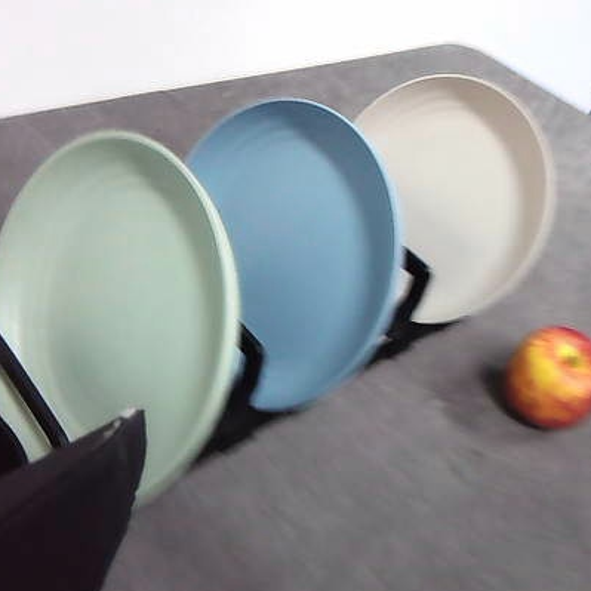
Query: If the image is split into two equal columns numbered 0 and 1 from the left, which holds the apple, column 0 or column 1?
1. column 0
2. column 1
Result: 2.
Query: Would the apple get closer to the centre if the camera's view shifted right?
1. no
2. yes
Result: 2.
